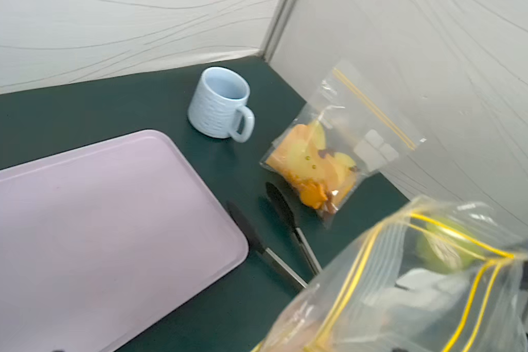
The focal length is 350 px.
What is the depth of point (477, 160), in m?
0.664
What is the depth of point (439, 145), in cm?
70.6
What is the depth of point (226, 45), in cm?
86.0
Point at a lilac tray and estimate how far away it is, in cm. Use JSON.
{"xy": [43, 256], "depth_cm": 41.6}
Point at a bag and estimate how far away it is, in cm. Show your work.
Pixel: (341, 138)
Edge pixels: (302, 110), (369, 175)
Apparent size = √((369 - 302)² + (175 - 110)²) = 93 px
Actual size ≈ 15.6 cm
Distance from the camera = focal length × actual size / apparent size = 350 × 15.6 / 93 = 58.7 cm
